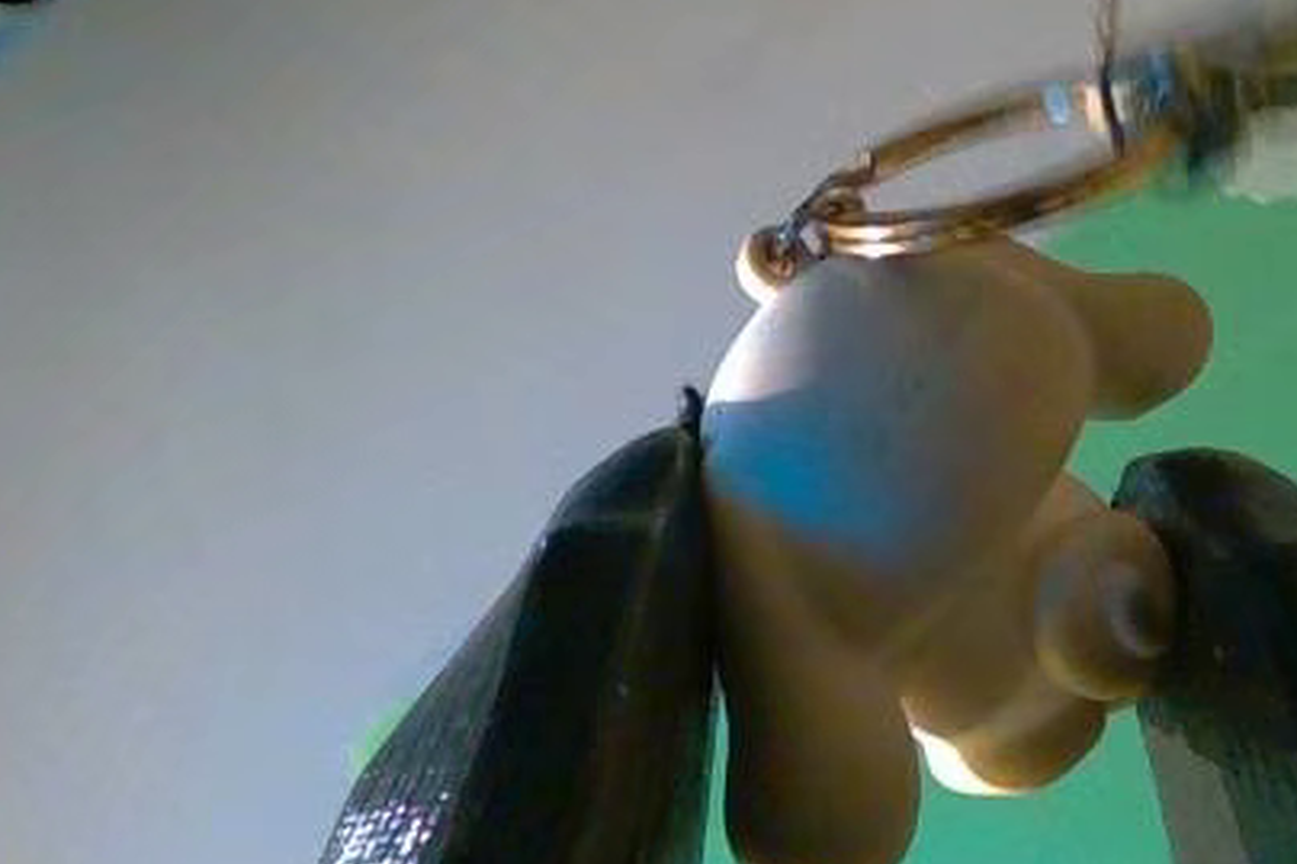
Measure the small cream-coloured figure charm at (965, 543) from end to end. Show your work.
Real size ~ 3.9 cm
Edge pixels: (949, 251), (980, 790)
Size in pixels = sqrt((980 - 949)**2 + (790 - 251)**2) = 540 px
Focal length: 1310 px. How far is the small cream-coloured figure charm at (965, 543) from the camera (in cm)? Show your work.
Distance from the camera = focal length * real size / size in pixels = 1310 * 3.9 / 540 = 9.5 cm
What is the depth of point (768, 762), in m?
0.085
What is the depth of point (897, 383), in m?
0.092
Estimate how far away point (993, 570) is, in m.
0.088
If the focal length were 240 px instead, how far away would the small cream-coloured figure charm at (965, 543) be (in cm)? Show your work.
Distance from the camera = focal length * real size / size in pixels = 240 * 3.9 / 540 = 1.7 cm
